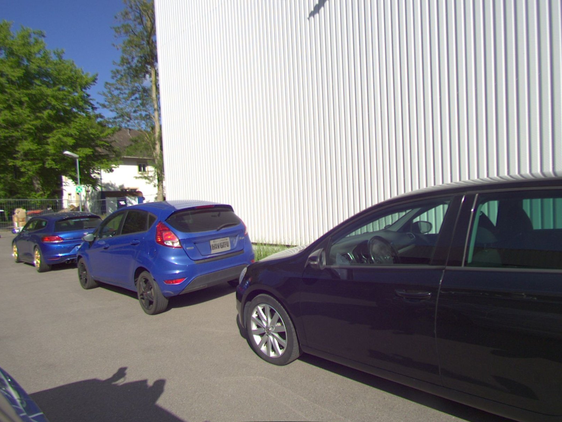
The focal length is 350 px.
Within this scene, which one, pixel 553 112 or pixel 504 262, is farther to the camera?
pixel 553 112

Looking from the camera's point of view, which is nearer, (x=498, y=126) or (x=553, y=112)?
(x=553, y=112)

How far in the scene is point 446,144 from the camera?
6.23 meters

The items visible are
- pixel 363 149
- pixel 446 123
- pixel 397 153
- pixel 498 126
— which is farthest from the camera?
pixel 363 149

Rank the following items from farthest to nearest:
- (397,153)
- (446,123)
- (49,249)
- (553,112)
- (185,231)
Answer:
1. (49,249)
2. (397,153)
3. (446,123)
4. (553,112)
5. (185,231)

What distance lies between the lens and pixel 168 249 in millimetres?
4409

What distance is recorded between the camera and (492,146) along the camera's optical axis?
5755 mm

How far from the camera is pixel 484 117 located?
5854mm

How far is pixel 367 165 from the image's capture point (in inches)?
291

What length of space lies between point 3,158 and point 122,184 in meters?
17.1

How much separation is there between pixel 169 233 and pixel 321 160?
4.70 meters

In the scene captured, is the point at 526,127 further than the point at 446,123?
No

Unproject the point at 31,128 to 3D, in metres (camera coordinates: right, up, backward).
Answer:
(-16.22, 5.20, -23.01)

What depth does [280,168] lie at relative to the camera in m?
9.21

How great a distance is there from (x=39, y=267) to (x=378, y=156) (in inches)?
318

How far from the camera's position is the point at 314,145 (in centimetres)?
837

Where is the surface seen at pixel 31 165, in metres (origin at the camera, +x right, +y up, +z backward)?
(-16.20, 2.91, -23.01)

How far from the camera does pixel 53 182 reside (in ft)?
86.5

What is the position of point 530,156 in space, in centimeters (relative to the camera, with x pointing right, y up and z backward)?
(390, 83, -541)

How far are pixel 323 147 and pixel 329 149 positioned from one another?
19 centimetres

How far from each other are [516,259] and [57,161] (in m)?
29.9

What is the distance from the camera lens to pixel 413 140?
6.71 meters

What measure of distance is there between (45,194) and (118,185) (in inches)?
682
